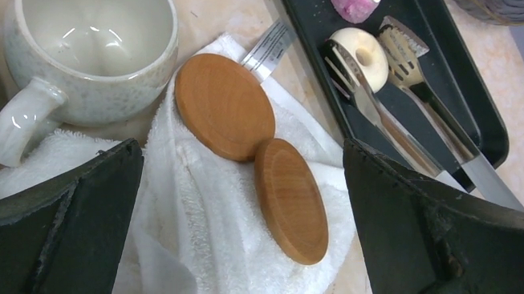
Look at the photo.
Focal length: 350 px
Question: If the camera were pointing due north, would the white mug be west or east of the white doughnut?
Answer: west

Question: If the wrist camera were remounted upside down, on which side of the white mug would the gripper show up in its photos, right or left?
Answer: left

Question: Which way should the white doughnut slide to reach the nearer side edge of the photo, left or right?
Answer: right

